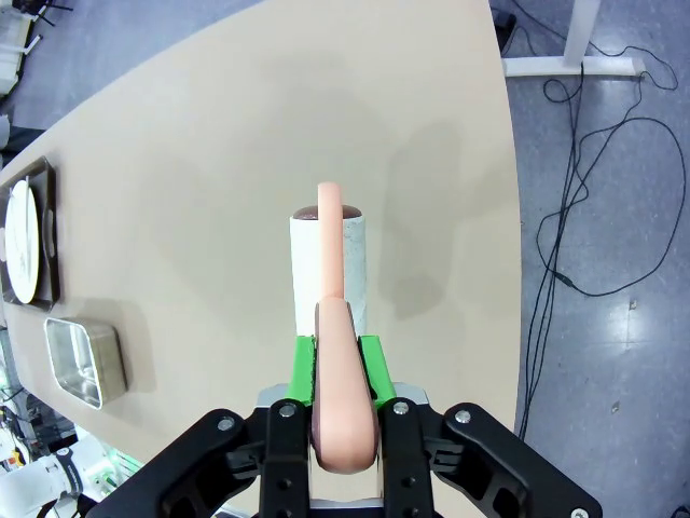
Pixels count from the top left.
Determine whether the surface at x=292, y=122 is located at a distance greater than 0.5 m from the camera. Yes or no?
no
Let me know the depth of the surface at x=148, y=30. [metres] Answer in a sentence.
Judging by eye, the surface at x=148, y=30 is 1.889 m from the camera.
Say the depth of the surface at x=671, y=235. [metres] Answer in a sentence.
In this image, the depth of the surface at x=671, y=235 is roughly 0.849 m.
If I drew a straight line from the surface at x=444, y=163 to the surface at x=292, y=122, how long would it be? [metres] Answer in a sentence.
The segment joining the surface at x=444, y=163 and the surface at x=292, y=122 has a length of 0.148 m.
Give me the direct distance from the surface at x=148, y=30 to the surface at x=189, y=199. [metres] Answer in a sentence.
The distance of the surface at x=148, y=30 from the surface at x=189, y=199 is about 2.288 m.
